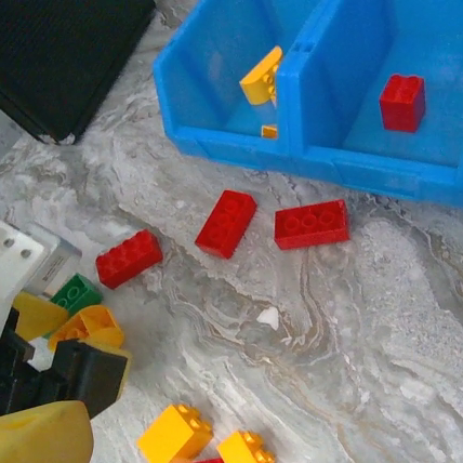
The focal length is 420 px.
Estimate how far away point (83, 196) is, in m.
0.521
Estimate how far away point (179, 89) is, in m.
0.418
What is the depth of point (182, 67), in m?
0.415
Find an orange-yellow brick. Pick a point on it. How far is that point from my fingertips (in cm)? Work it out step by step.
Where the fingertips would meet: at (298, 420), depth ≈ 9.3 cm
Orange-yellow brick: at (175, 438), depth ≈ 30.8 cm
Forward = object depth - fingertip depth = 30.8 - 9.3 = 21.5 cm
Right of the fingertips ≈ -8.7 cm
Down from the fingertips ≈ 9.6 cm
Straight-line distance = √(forward² + right² + down²) = √(21.5² + (-8.7)² + 9.6²) = 25.1 cm
